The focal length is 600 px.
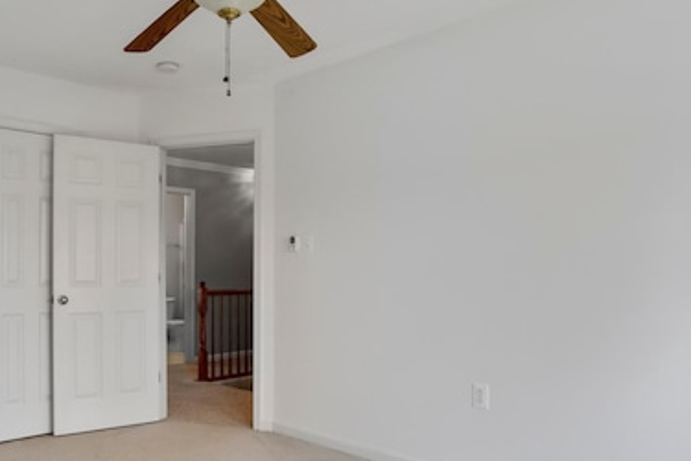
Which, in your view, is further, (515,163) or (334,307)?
(334,307)

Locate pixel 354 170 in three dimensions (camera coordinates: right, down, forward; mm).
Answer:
(45, -362, 3774)

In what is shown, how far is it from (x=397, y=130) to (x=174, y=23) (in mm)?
1585

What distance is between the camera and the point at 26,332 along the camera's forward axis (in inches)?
149

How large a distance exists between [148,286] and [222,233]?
3.32 metres

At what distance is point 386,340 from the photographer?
3547 millimetres

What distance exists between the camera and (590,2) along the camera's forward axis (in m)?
2.93

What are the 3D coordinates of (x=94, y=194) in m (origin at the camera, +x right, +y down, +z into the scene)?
(-1.78, -0.25, 4.09)

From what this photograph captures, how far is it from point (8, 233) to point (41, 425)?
1.33 metres

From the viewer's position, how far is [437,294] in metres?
3.33

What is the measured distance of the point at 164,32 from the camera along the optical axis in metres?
2.41

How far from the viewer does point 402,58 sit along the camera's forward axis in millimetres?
3590

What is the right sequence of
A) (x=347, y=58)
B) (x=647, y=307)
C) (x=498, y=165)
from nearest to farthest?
(x=647, y=307)
(x=498, y=165)
(x=347, y=58)

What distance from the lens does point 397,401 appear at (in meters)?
3.46

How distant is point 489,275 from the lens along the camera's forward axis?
10.3ft

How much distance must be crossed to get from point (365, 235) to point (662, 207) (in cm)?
158

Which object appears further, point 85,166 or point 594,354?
point 85,166

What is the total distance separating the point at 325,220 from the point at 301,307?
617 mm

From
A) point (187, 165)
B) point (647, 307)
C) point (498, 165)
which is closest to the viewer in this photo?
point (647, 307)

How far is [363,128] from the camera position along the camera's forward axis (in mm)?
3737

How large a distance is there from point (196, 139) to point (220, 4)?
2.42 m

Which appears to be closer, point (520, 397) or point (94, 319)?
point (520, 397)

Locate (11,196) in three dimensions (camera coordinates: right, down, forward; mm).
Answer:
(-2218, -230, 3788)
